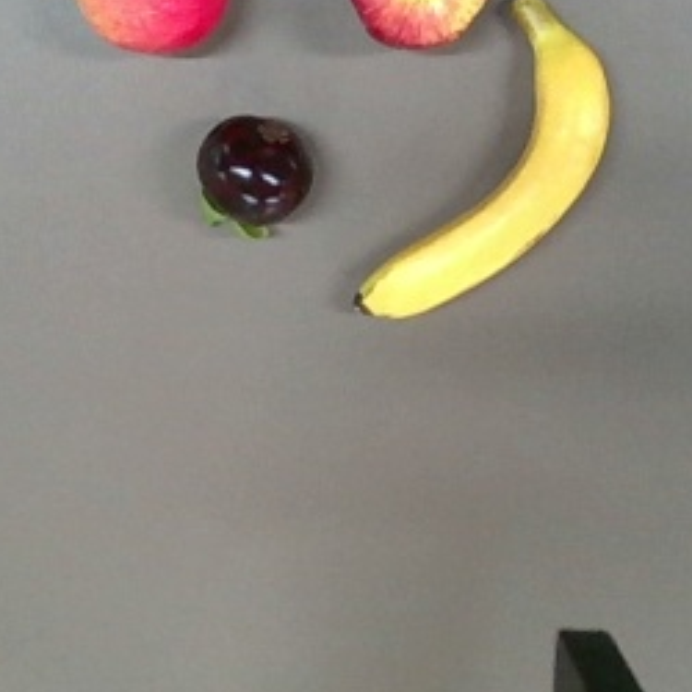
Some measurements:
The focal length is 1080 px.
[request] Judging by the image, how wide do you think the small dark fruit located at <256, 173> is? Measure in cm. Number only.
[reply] 6
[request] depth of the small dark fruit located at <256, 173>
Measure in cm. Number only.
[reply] 55
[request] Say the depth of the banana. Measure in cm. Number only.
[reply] 57
